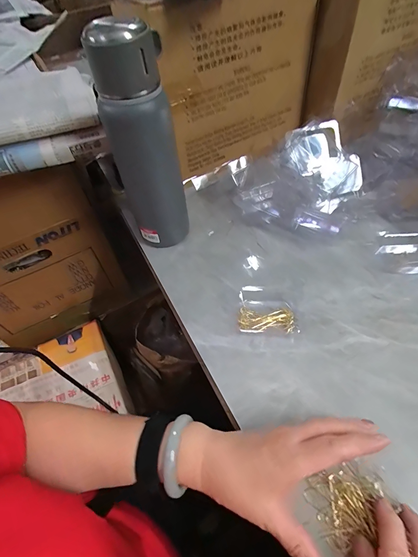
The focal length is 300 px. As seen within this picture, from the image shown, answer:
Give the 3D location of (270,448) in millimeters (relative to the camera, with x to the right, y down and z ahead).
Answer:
(51, 141, 251)

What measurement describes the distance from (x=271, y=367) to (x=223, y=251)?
18.7 centimetres

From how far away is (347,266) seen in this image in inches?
17.11

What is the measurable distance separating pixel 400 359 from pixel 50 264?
635mm

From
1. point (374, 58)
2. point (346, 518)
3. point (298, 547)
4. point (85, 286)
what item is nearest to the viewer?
point (298, 547)

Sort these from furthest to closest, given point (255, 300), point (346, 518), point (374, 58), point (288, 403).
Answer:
point (374, 58) > point (255, 300) > point (288, 403) > point (346, 518)

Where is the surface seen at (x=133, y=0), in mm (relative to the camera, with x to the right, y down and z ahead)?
(-94, -347, 378)

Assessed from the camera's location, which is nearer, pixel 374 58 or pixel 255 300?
pixel 255 300

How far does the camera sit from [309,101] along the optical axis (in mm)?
564

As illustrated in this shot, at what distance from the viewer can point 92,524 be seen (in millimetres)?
227

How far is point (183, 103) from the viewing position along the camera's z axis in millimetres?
469

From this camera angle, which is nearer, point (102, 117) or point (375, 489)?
point (375, 489)

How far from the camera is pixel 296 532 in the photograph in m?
0.229

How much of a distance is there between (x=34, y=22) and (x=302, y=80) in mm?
1046

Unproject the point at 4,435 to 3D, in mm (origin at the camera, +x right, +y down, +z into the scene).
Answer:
(-165, 126, 243)

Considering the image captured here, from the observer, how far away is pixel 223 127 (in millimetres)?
529

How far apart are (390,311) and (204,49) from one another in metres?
0.437

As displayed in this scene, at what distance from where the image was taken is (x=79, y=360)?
27.21 inches

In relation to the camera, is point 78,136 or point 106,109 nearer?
point 106,109

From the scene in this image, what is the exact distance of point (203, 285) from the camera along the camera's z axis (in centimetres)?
43.9

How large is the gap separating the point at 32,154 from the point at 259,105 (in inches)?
14.87

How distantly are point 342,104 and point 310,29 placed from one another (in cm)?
12.8

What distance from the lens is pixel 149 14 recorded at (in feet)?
1.197
